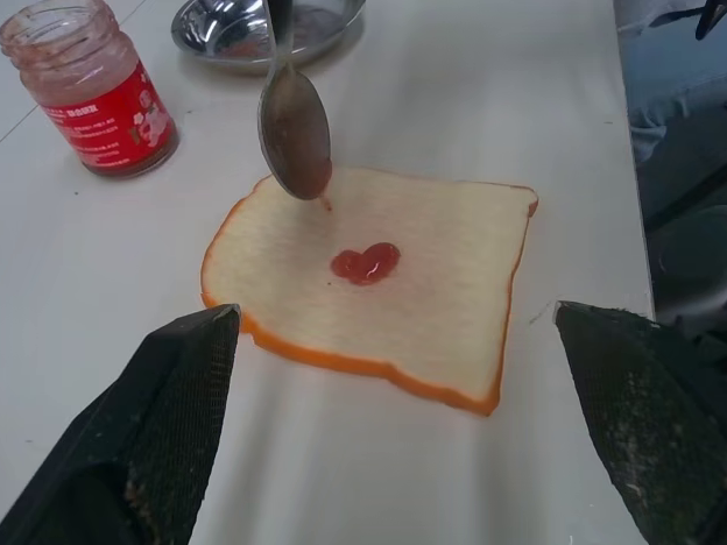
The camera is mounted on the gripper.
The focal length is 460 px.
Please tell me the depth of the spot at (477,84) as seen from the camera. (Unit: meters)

About 0.278 m.

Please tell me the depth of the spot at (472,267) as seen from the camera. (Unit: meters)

About 0.190 m.

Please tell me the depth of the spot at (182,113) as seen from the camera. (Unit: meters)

About 0.296 m.

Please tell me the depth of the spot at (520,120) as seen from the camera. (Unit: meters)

About 0.254 m.

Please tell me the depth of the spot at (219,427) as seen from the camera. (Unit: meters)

About 0.087 m.

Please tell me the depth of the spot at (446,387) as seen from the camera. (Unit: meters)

About 0.160 m.

